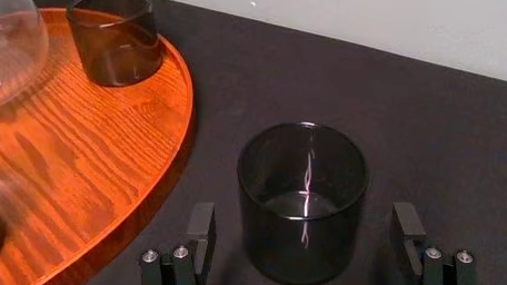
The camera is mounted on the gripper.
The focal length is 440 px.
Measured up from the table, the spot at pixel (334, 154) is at 43 millimetres.
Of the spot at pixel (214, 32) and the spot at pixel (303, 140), the spot at pixel (214, 32) is lower.
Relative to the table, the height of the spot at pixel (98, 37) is 50 millimetres.
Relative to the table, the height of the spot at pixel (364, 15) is 29 millimetres.
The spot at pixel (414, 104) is 0 millimetres above the table.
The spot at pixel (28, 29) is 52 millimetres above the table.
